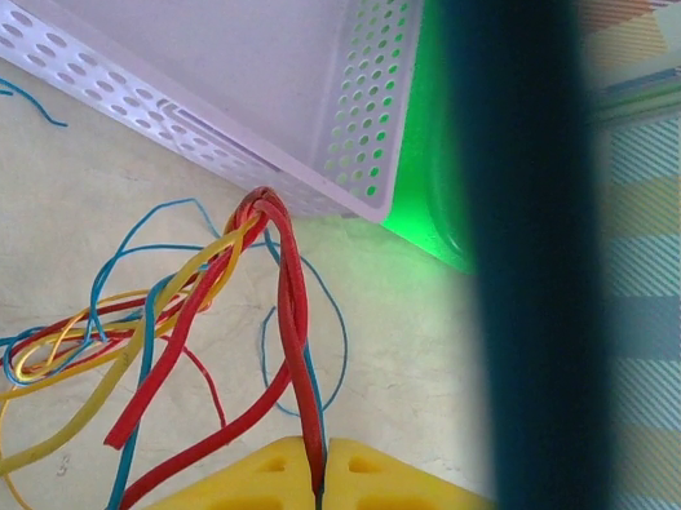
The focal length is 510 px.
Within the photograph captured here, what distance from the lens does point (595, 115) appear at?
82.2 centimetres

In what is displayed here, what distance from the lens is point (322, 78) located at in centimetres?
43.2

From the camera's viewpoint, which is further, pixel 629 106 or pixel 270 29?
pixel 629 106

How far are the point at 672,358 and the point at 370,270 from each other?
475 millimetres

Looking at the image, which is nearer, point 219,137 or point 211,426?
point 219,137

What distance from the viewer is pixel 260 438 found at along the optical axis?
0.358 m

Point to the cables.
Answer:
(167, 327)

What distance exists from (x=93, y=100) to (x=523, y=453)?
65.8cm

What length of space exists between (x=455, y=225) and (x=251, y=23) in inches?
8.40

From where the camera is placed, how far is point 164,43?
1.058ft

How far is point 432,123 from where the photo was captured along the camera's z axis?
0.387 m

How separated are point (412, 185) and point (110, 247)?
22.0 centimetres

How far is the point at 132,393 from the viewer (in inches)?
11.45

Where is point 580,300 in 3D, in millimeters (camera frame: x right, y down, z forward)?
(358, 68, 771)

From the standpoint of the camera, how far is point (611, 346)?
2.380 feet

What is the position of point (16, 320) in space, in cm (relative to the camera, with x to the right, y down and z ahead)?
(-16.6, 3.4, 24.8)

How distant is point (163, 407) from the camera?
0.999 feet

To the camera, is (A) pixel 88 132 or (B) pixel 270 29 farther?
(B) pixel 270 29
